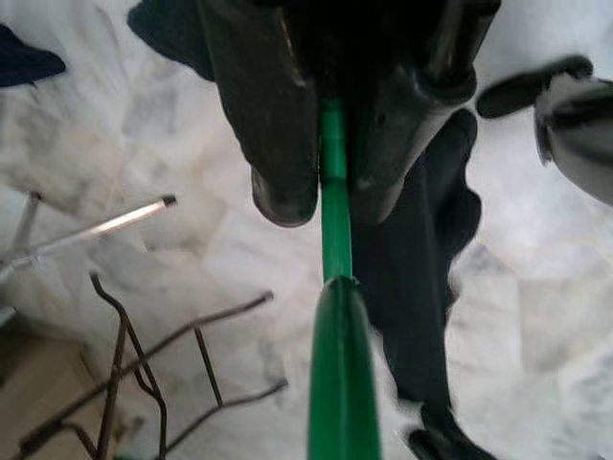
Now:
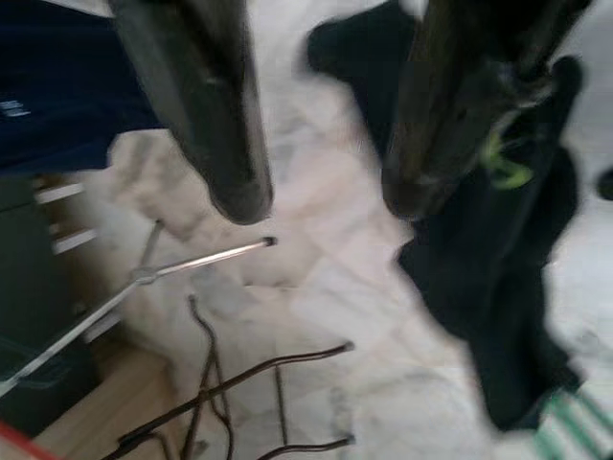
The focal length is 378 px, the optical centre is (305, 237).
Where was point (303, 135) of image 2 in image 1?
[184, 77]
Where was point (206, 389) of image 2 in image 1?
[118, 368]
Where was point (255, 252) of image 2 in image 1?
[155, 214]
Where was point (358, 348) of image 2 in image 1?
[278, 296]
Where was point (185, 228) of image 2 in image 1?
[69, 198]
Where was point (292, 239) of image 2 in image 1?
[192, 194]
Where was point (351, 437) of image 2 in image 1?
[285, 381]
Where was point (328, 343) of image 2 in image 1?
[247, 297]
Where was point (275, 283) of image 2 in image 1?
[181, 244]
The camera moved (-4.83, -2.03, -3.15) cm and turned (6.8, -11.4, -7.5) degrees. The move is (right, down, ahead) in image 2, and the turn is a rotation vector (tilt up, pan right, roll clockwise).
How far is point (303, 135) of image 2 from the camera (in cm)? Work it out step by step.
Match in image 1: (184, 77)
Lens distortion: small
Corrected for the turn = (184, 77) rotated by (-6.8, 11.4, 7.5) degrees = (283, 124)
Disparity in x = 283 - 303 = -20 px
Pixels from centre = 283 - 305 = -22 px
Depth = (focal length × move right - pixels from centre × move ahead) / disparity = (378 × (-4.83) - (-22) × (-3.15)) / (-20) = (-1825.74 - 69.3) / (-20) = -1895.04 / (-20) = 94.8 cm
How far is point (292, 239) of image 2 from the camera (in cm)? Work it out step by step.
Match in image 1: (192, 194)
Lens distortion: small
Corrected for the turn = (192, 194) rotated by (-6.8, 11.4, 7.5) degrees = (274, 231)
Disparity in x = 274 - 292 = -18 px
Pixels from centre = 274 - 305 = -31 px
Depth = (focal length × move right - pixels from centre × move ahead) / disparity = (378 × (-4.83) - (-31) × (-3.15)) / (-18) = (-1825.74 - 97.65) / (-18) = -1923.39 / (-18) = 106.9 cm
